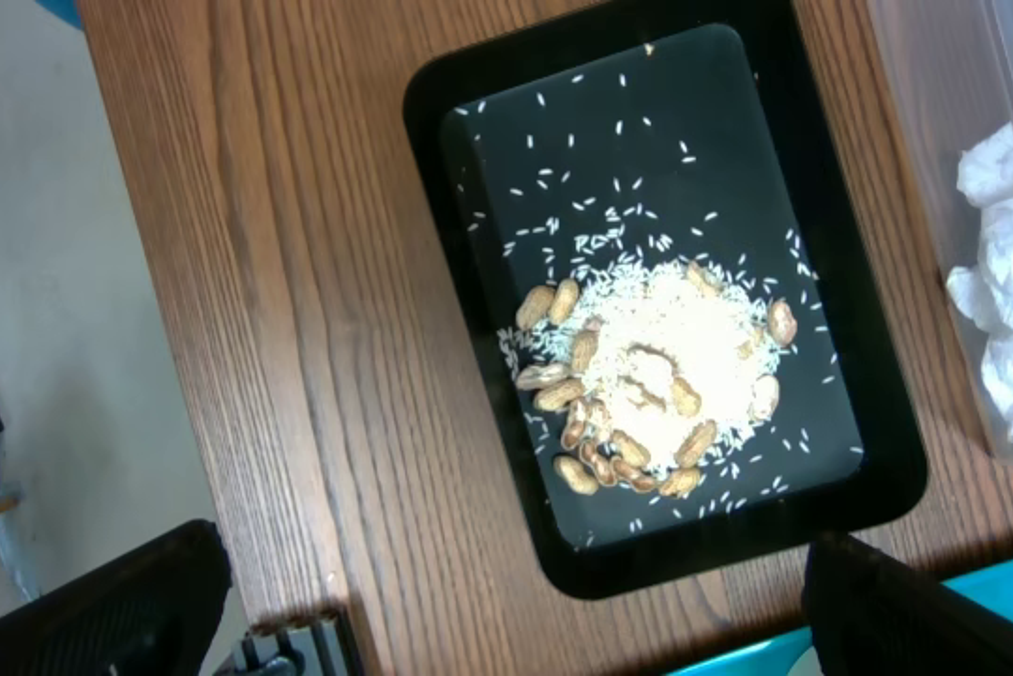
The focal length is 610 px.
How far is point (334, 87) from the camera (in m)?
0.33
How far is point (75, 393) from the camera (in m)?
1.20
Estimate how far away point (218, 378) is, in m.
0.34
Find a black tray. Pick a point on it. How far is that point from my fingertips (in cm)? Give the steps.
Where the fingertips would meet: at (511, 555), depth: about 9.5 cm
Black tray: at (604, 554), depth: about 32.7 cm
Forward = object depth - fingertip depth = 32.7 - 9.5 = 23.2 cm
Right of the fingertips: about 4.8 cm
Down from the fingertips: about 8.2 cm
Distance = sqrt(forward^2 + right^2 + down^2) = sqrt(23.2^2 + 4.8^2 + 8.2^2) = 25.1 cm
